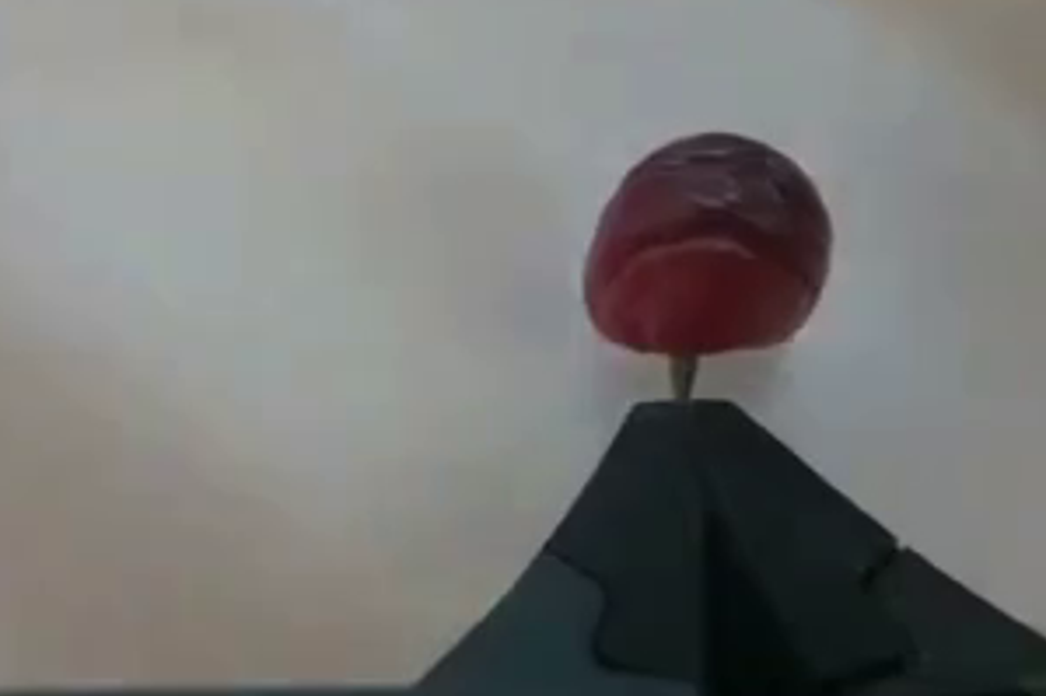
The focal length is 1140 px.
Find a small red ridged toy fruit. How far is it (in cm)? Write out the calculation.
Location: (715, 239)
Opposite edges: (619, 345), (795, 169)
Apparent size = sqrt((795 - 619)^2 + (345 - 169)^2) = 249 px
True size ≈ 2.3 cm
Depth = focal length * true size / apparent size = 1140 * 2.3 / 249 = 10.5 cm
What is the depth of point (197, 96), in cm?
14.2
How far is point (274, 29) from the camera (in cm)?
14.4
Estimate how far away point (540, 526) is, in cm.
12.4
